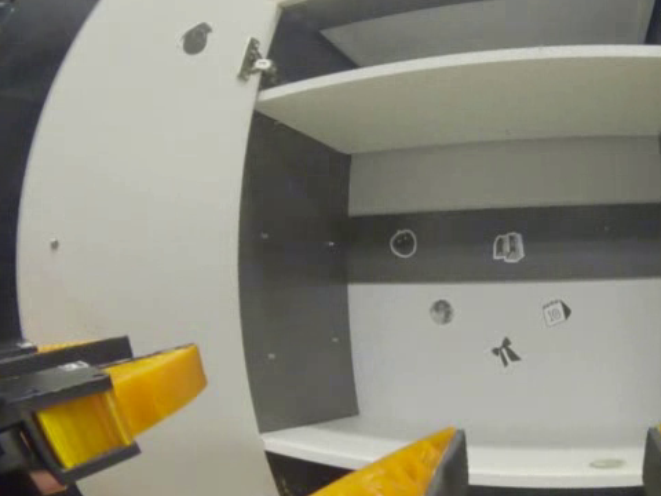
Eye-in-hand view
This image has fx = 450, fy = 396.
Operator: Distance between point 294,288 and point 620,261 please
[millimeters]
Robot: roughly 444mm
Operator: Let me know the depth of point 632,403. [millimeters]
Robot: Around 461mm.
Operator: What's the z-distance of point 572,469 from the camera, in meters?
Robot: About 0.316m.
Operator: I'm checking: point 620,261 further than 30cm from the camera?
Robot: yes
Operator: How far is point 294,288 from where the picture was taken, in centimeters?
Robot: About 59.4cm.
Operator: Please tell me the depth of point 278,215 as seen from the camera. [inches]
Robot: I'd say 22.6in.
